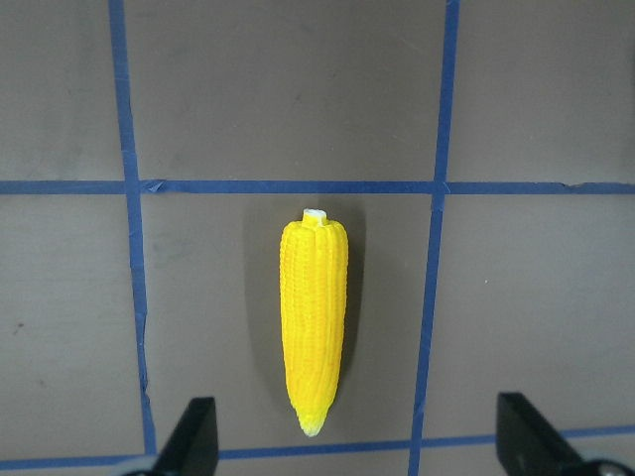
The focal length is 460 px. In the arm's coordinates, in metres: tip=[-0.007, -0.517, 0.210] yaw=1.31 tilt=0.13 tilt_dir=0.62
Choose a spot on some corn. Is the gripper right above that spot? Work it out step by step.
Corn: at (314, 245)
Spot straight below the gripper: (311, 273)
Offset right in the picture: about 0.002 m
Offset up in the picture: about 0.020 m
Picture right, in the arm's axes = (cos(yaw), sin(yaw)) = (cos(1.31), sin(1.31)) = (0.258, 0.966)
Picture up, in the arm's axes = (-sin(yaw), cos(yaw)) = (-0.966, 0.258)
Move = offset right * picture right + offset up * picture up = 0.002 * (0.258, 0.966) + 0.020 * (-0.966, 0.258) = (-0.019, 0.007) m
New position = tip + move = (-0.007, -0.517) + (-0.019, 0.007) = (-0.026, -0.510) m
Length of the move = sqrt((-0.019)^2 + 0.007^2) = 0.02025 m
Lined up (within 0.02 m)? 0.02025 >= 0.02, so no
